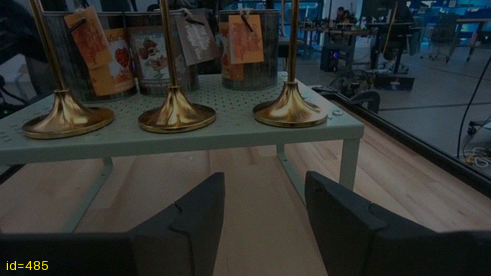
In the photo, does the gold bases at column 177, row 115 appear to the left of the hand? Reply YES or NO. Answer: YES
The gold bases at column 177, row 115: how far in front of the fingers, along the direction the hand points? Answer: approx. 10 cm
